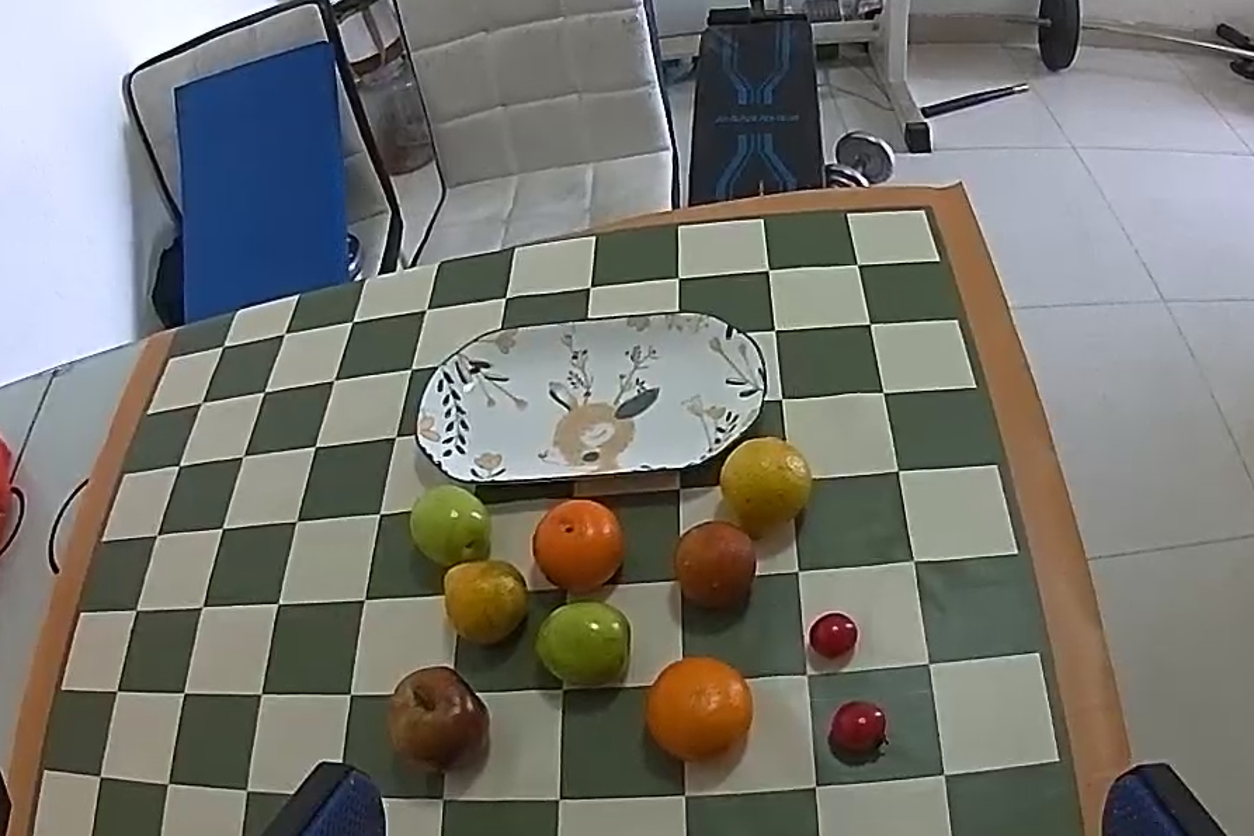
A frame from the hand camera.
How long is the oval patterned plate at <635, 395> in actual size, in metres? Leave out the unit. 0.279
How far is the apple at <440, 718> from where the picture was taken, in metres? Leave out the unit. 0.492
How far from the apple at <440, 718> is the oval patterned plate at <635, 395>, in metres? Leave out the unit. 0.298
